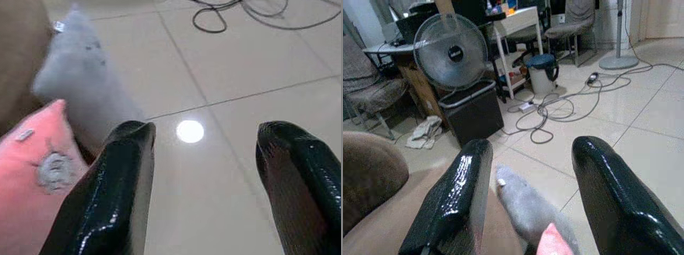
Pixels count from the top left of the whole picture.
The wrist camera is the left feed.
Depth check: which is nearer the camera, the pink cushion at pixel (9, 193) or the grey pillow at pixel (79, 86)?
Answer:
The pink cushion
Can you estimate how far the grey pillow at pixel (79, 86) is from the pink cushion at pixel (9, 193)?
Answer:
24.2 cm
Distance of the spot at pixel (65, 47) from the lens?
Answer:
64.2 cm
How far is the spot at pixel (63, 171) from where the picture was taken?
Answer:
56.8 cm
